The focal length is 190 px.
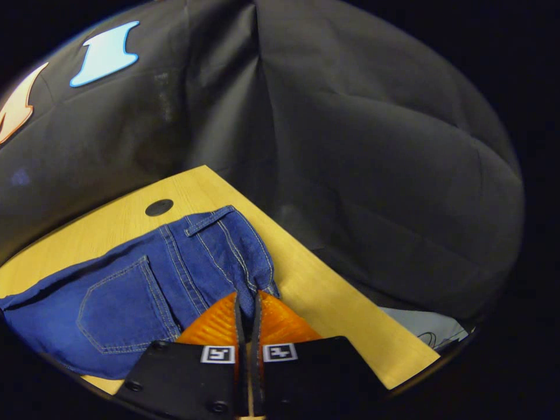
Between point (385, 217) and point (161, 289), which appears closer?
point (161, 289)

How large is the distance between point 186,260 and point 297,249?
0.129 metres

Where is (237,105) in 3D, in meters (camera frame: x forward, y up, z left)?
(0.449, 0.341, 0.106)

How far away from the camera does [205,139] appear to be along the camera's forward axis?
0.442 metres

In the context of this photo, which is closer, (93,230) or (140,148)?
(93,230)

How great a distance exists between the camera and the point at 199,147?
1.451ft

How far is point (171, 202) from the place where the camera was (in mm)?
306

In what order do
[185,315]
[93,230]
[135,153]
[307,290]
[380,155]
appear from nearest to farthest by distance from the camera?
[185,315] → [307,290] → [93,230] → [135,153] → [380,155]

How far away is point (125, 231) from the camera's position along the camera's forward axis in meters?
0.231

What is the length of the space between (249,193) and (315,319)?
21.69 inches

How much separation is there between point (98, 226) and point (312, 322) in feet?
1.330

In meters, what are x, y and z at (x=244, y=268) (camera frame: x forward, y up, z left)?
(0.159, -0.061, 0.031)

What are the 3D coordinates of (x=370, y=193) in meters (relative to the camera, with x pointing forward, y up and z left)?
(0.480, 0.051, -0.257)

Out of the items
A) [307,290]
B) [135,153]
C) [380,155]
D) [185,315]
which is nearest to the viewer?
[185,315]

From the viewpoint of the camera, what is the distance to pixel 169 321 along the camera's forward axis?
0.114 meters

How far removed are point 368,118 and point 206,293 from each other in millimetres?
523

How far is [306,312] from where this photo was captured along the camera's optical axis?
5.78 inches

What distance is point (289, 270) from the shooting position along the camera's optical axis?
0.631 ft

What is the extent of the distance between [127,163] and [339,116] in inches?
21.65

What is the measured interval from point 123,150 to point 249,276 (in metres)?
0.401

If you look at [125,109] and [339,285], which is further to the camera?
[125,109]

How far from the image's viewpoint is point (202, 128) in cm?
42.0

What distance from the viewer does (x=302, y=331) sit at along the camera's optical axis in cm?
8.1
